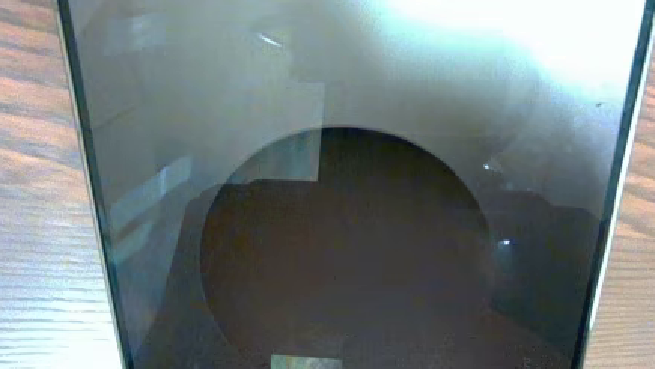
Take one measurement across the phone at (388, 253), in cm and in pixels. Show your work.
True size ≈ 7.6 cm
Opposite edges: (103, 253), (607, 253)
Size in pixels = 607 - 103 = 504 px
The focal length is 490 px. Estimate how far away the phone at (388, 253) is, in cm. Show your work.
Depth = focal length × true size / size in pixels = 490 × 7.6 / 504 = 7.4 cm
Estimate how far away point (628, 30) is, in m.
0.062
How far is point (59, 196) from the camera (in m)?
0.188
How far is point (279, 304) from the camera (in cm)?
7.7
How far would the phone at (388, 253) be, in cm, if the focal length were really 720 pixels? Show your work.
Depth = focal length × true size / size in pixels = 720 × 7.6 / 504 = 10.9 cm
